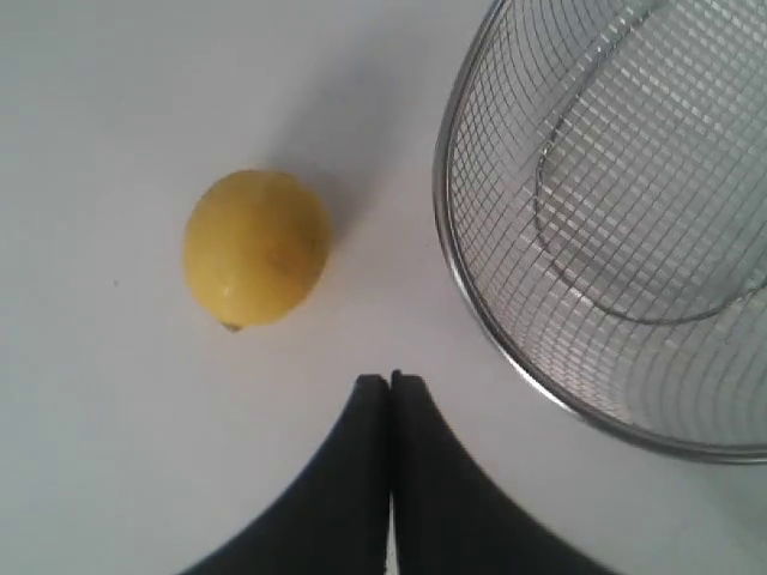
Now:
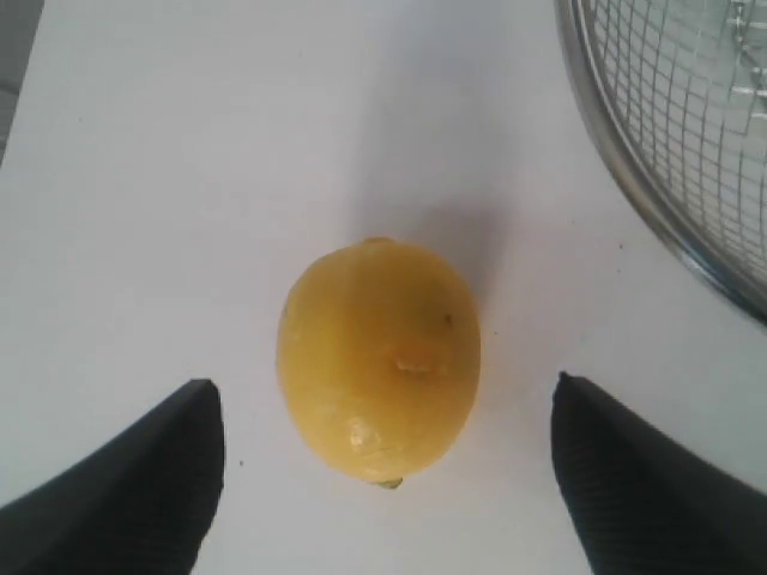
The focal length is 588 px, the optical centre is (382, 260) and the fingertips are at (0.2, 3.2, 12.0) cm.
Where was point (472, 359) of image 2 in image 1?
[317, 270]
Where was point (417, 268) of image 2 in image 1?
[306, 203]
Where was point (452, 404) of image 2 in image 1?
[294, 291]
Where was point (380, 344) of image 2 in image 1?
[268, 239]
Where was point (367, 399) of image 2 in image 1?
[246, 267]
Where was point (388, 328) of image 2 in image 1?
[276, 232]
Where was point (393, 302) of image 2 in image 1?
[285, 217]
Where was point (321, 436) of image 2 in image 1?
[204, 279]
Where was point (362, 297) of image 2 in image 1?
[267, 207]
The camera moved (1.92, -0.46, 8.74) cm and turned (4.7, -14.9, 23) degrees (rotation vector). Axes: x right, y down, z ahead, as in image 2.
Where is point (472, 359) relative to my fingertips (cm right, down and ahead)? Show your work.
In image 1: (317, 270)
Lens distortion: small
Corrected for the turn = (317, 270) rotated by (-4.7, 14.9, -23) degrees = (486, 312)
Parallax in y = 312 - 359 = -47 px
Pixels from centre = 312 - 260 = 52 px
Depth = (focal length * move down - pixels from centre * move ahead) / parallax = (588 * (-0.46) - 52 * 8.74) / (-47) = (-270.48 - 454.48) / (-47) = -724.96 / (-47) = 15.4 cm
Right of the camera = (x - centre x) * depth / focal length = (472 - 382) * 15.4 / 588 = 2.4 cm
Down from the camera = (y - centre y) * depth / focal length = (359 - 260) * 15.4 / 588 = 2.6 cm
Offset = (right, down, depth) - fingertips = (2.4, 2.6, 15.4) - (0.2, 3.2, 12.0) = (2.2, -0.6, 3.4) cm
Between the fingers? no
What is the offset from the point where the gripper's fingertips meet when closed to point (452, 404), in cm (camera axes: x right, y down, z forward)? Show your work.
In image 1: (294, 291)
Lens distortion: small
Corrected for the turn = (294, 291) rotated by (-4.7, 14.9, -23) degrees = (473, 340)
Parallax in y = 340 - 404 = -64 px
Pixels from centre = 340 - 260 = 80 px
Depth = (focal length * move down - pixels from centre * move ahead) / parallax = (588 * (-0.46) - 80 * 8.74) / (-64) = (-270.48 - 699.2) / (-64) = -969.68 / (-64) = 15.2 cm
Right of the camera = (x - centre x) * depth / focal length = (452 - 382) * 15.2 / 588 = 1.8 cm
Down from the camera = (y - centre y) * depth / focal length = (404 - 260) * 15.2 / 588 = 3.7 cm
Offset = (right, down, depth) - fingertips = (1.8, 3.7, 15.2) - (0.2, 3.2, 12.0) = (1.6, 0.5, 3.2) cm
Between the fingers? no
